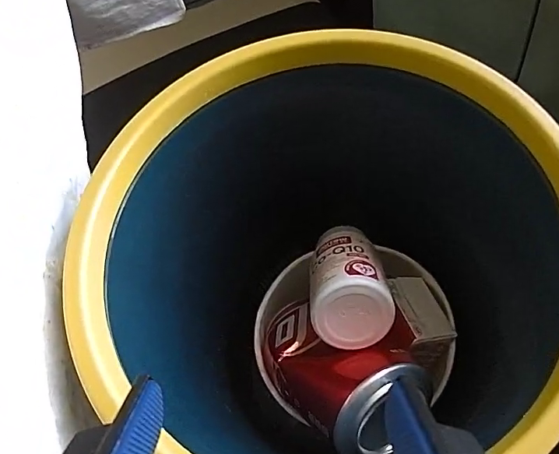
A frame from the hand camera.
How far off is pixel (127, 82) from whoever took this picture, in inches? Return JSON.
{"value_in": 48.4}
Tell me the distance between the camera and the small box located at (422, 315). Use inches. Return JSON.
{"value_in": 11.3}
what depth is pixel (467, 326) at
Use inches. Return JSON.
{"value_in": 10.9}
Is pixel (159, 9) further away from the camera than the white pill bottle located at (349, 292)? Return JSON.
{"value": true}
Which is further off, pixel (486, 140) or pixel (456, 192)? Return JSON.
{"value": "pixel (456, 192)"}
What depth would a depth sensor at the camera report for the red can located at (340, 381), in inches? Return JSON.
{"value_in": 9.5}
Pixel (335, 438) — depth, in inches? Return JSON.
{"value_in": 8.9}
